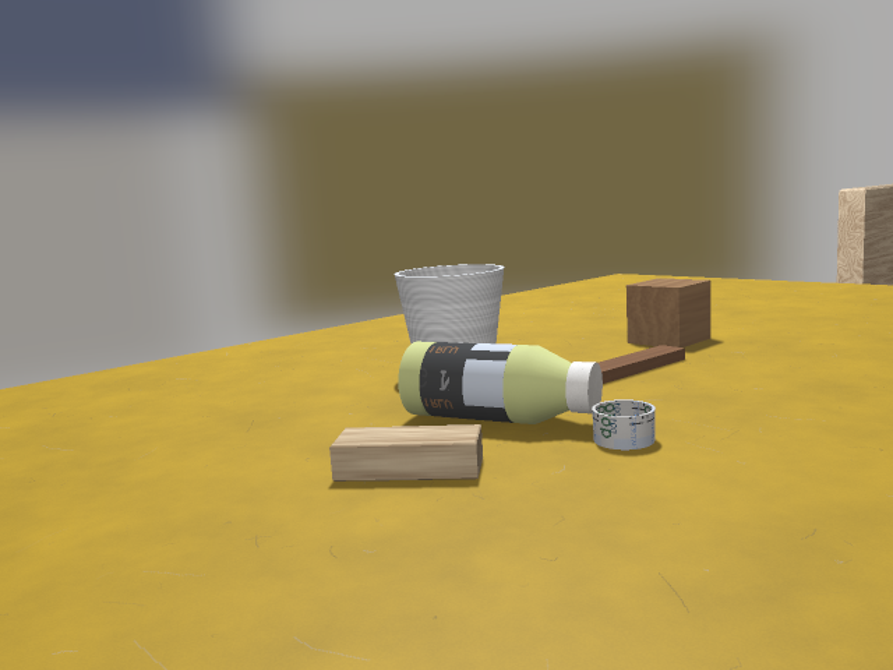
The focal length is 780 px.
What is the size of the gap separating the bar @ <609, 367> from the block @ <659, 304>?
31 mm.
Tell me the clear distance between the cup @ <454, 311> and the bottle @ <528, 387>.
56 mm.
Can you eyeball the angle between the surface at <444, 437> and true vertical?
89°.
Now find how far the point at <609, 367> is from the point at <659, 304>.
125 mm.
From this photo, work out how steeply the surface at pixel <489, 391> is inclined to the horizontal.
88°.
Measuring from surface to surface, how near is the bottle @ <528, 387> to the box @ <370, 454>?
44 mm.
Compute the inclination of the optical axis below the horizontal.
10°.
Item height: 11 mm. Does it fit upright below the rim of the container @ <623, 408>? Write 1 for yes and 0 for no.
1
